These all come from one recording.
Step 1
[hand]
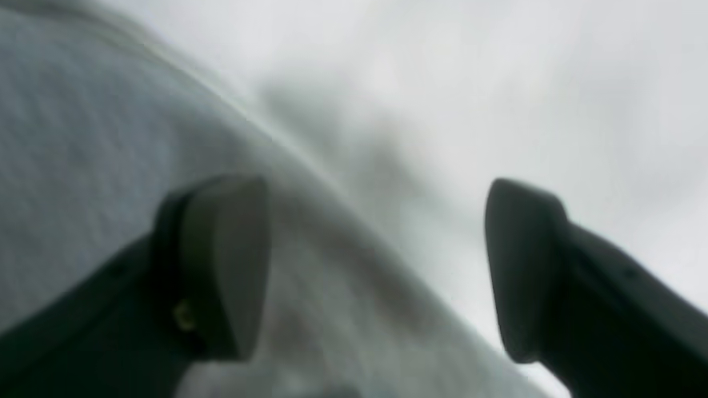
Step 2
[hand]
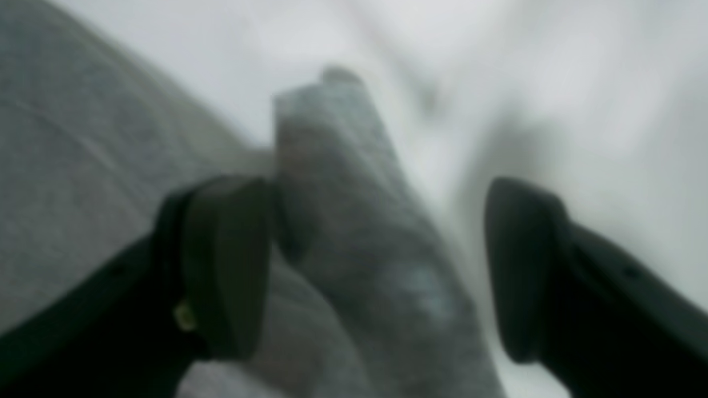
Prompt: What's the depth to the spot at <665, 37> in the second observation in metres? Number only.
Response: 0.122

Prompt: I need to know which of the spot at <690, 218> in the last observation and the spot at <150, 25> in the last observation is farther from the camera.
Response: spot at <150, 25> in the last observation

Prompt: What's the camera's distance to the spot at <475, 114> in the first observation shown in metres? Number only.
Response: 0.168

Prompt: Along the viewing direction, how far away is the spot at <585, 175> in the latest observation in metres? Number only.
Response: 0.128

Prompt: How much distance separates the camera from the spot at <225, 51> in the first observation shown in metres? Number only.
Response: 0.177

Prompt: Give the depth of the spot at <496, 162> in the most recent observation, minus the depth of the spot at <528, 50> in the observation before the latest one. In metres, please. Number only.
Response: -0.031

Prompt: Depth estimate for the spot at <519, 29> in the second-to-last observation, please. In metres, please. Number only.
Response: 0.168

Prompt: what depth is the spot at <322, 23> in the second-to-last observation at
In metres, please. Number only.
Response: 0.174

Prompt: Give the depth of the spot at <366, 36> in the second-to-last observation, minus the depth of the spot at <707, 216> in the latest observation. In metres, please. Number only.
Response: 0.057

